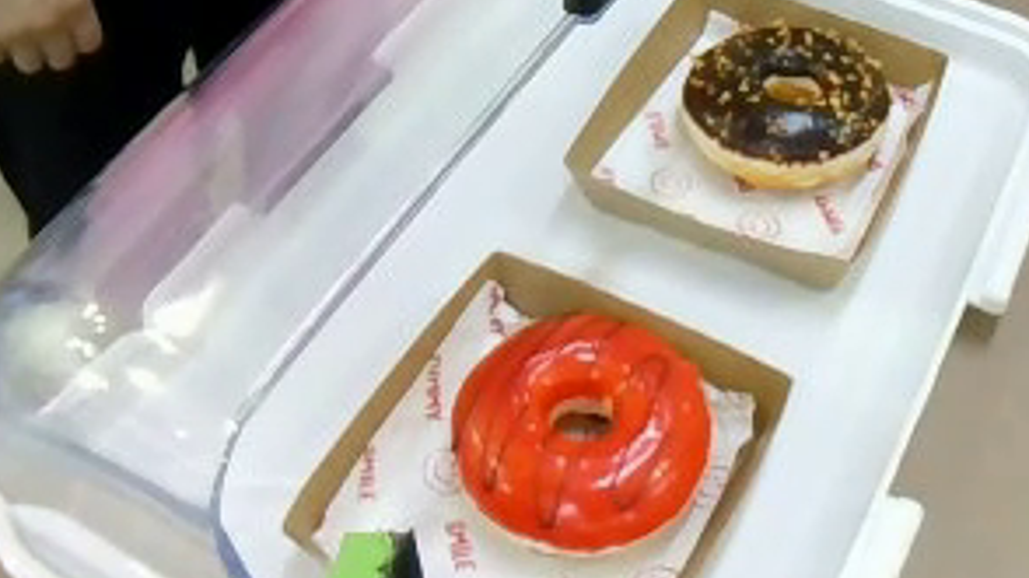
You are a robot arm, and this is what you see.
What's the camera's distance to the donut @ x=579, y=422?
=> Approximately 17.9 inches.
Hey, how wide's the donut @ x=579, y=422?
=> It's about 3.7 inches across.
